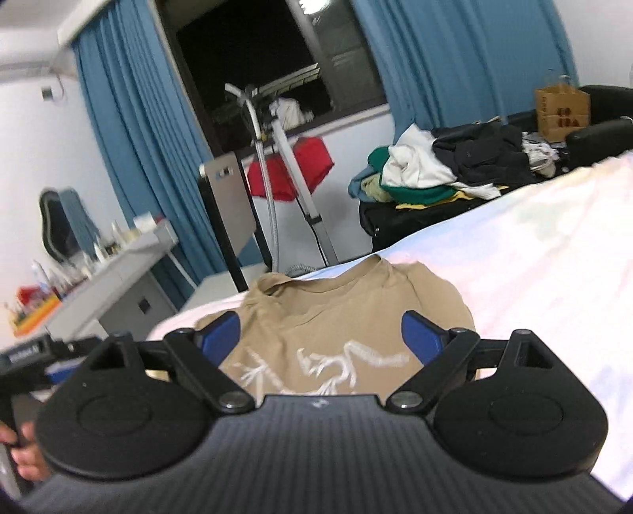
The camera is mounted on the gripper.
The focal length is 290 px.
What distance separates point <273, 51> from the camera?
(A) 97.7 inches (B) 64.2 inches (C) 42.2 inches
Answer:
B
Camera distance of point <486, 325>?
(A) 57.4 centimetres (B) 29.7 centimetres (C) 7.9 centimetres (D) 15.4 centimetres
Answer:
B
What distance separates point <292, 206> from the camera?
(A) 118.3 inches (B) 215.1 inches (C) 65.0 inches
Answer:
C
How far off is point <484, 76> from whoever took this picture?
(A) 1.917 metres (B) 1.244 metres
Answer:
B
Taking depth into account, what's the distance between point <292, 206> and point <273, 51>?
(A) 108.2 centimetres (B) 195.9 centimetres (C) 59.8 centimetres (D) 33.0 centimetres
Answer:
A
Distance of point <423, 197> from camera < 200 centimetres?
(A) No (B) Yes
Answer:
B
